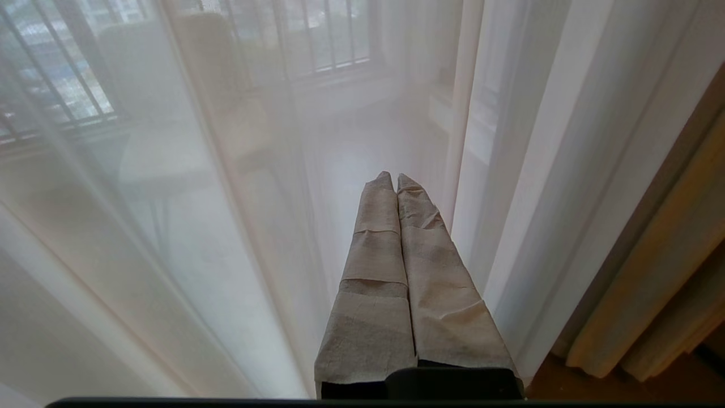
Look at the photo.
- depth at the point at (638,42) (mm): 432
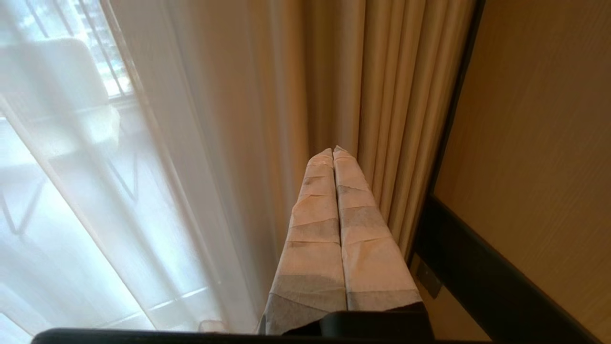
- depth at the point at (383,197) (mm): 666
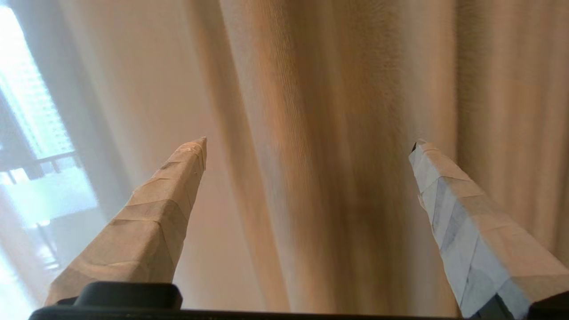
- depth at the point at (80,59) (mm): 206
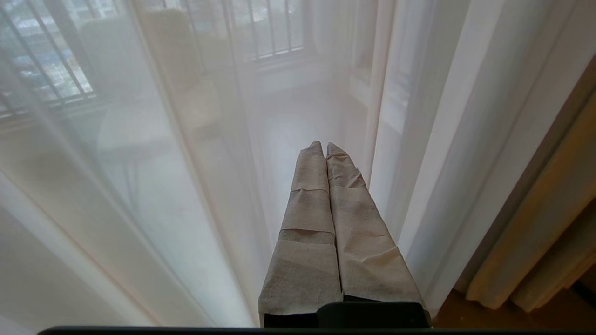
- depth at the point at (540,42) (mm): 454
